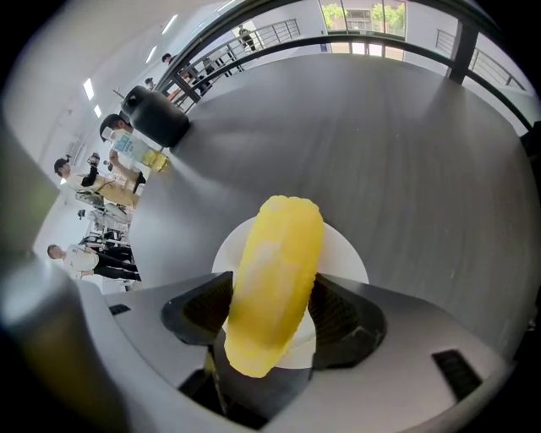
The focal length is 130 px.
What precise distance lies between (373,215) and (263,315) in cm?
11.3

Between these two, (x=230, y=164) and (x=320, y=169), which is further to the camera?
(x=230, y=164)

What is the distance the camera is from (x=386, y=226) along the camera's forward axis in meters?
0.087

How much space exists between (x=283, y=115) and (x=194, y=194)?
194 mm

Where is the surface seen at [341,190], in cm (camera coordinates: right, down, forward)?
(6.6, -2.2, 11.1)

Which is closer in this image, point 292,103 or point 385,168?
point 385,168

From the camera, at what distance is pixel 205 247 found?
0.531 feet

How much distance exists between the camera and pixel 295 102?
6.55 inches

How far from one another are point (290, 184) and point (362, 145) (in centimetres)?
9.0

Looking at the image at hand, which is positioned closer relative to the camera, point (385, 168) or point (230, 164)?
point (385, 168)

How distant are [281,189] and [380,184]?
0.099 metres

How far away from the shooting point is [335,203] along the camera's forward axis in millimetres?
110

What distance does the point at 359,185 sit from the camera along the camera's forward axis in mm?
104

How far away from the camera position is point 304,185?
0.127 metres

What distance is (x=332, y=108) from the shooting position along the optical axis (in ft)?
0.448

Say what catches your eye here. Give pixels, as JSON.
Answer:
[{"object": "plate", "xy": [342, 249]}, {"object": "corn cob", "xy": [279, 246]}]

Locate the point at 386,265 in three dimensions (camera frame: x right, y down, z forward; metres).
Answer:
(0.095, 0.041, 0.080)

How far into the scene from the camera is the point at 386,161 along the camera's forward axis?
0.097 meters
